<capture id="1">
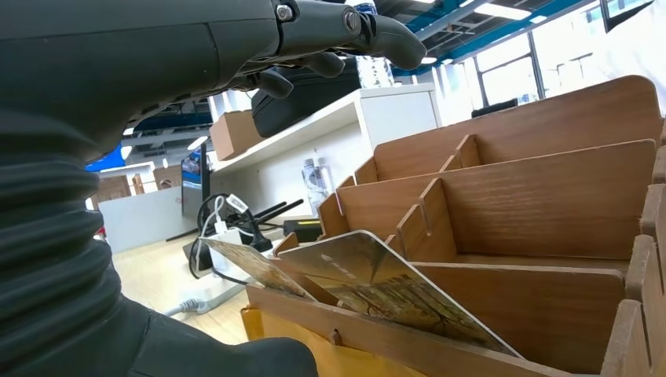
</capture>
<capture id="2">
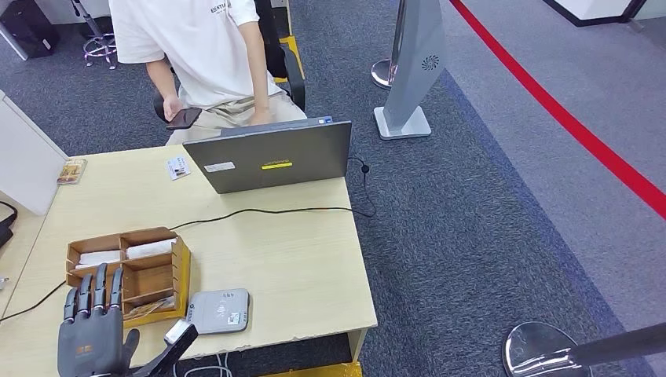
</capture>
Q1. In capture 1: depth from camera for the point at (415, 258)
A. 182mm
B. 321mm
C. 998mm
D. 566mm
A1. A

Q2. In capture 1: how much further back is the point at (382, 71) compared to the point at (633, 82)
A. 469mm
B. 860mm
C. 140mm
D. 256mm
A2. A

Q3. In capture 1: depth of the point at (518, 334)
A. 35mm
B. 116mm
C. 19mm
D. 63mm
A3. B

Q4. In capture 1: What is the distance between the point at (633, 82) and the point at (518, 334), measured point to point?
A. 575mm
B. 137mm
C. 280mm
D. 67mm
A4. B

